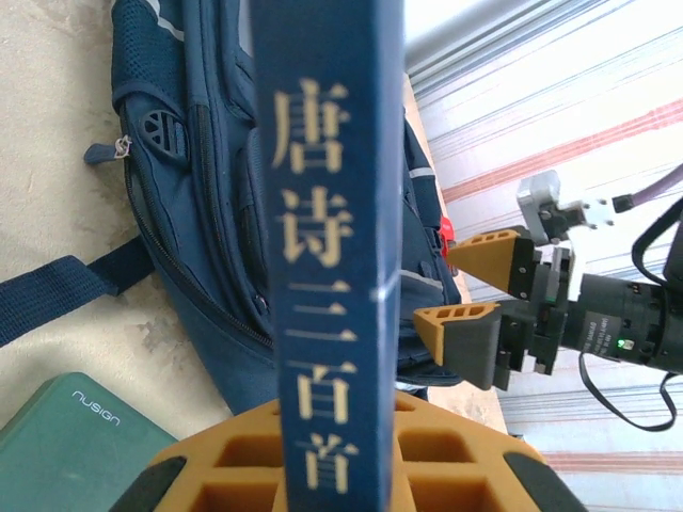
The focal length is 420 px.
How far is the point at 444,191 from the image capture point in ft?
2.742

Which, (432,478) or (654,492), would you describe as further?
(654,492)

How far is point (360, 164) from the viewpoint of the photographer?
1.70 inches

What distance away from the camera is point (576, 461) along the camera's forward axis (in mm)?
721

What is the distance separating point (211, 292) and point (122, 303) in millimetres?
54

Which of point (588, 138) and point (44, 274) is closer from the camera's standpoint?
point (44, 274)

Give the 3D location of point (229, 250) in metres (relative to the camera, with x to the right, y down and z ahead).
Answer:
(-0.064, -0.002, 0.250)

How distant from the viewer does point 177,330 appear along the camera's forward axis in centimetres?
27.2

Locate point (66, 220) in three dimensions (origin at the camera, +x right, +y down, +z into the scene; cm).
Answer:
(-15.4, -1.9, 23.5)

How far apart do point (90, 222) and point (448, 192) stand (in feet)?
2.301

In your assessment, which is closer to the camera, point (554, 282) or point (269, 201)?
point (269, 201)

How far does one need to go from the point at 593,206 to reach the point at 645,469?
25.89 inches

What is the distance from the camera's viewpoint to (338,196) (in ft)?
0.146

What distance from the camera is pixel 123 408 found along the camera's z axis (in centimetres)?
20.9

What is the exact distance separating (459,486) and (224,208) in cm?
22.3

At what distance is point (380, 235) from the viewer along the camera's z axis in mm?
45

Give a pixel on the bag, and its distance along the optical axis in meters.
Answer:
(202, 160), 0.264 meters

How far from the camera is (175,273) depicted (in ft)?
0.782
